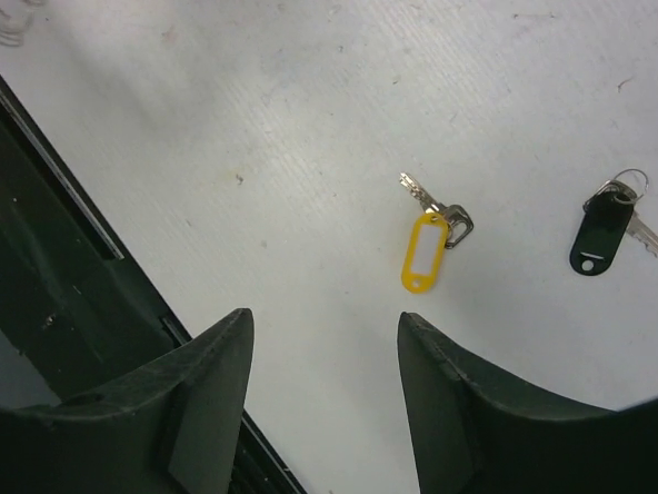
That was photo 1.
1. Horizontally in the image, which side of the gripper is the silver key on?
right
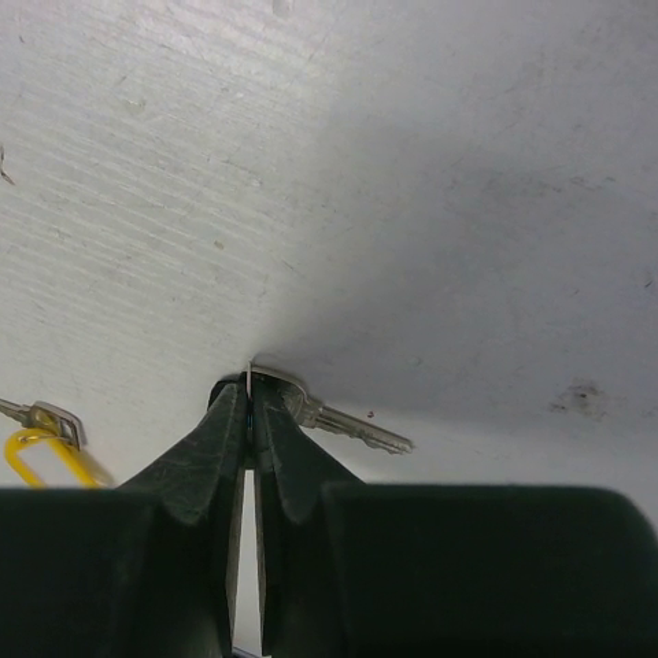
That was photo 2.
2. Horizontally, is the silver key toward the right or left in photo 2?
left
